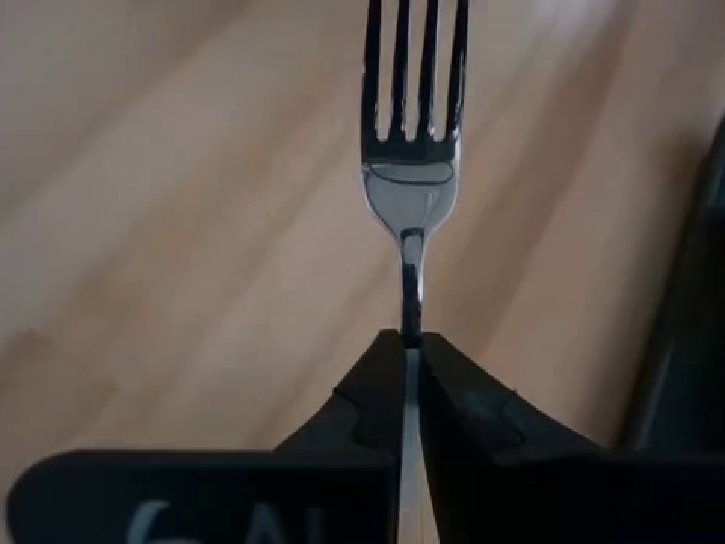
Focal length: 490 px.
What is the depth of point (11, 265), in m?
0.122
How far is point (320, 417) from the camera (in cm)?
6.8
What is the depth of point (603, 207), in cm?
23.5
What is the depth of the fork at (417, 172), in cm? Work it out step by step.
Actual size: about 2.1 cm
Opposite edges: (362, 170), (459, 175)
Size in pixels = sqrt((459 - 362)^2 + (175 - 170)^2) = 97 px
Depth = focal length * actual size / size in pixels = 490 * 2.1 / 97 = 10.6 cm
